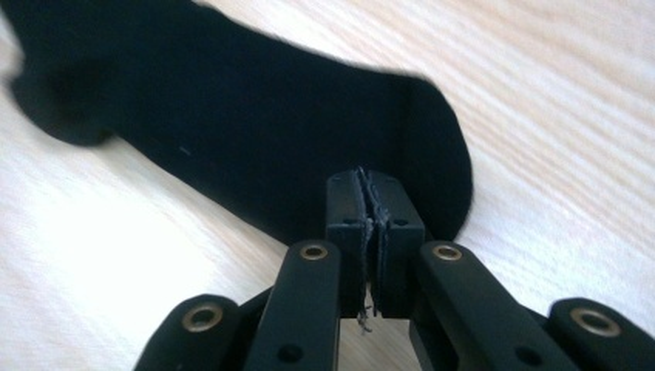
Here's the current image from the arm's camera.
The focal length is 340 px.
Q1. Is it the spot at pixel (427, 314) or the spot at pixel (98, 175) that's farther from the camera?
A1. spot at pixel (98, 175)

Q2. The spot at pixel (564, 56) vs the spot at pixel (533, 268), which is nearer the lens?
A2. spot at pixel (533, 268)

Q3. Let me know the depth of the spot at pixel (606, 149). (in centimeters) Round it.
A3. 13

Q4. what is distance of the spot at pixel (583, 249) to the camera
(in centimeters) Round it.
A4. 12

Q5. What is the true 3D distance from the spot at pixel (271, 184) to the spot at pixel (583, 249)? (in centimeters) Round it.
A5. 11

